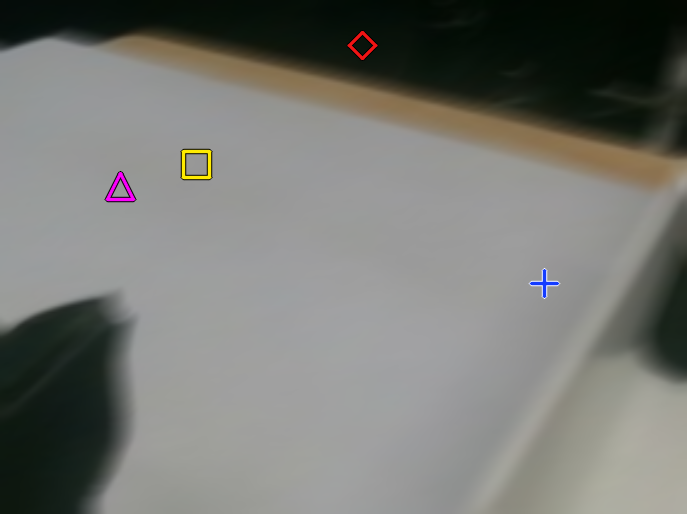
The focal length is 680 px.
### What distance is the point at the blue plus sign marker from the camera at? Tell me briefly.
12.6 inches.

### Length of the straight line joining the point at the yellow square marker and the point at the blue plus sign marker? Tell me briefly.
approx 8.8 inches

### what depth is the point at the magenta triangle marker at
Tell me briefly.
15.9 inches or so.

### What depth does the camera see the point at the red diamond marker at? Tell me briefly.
Somewhere near 62.6 inches.

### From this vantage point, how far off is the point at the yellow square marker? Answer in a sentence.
It's about 16.8 inches away.

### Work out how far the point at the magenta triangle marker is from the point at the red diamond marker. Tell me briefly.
approx 50.4 inches

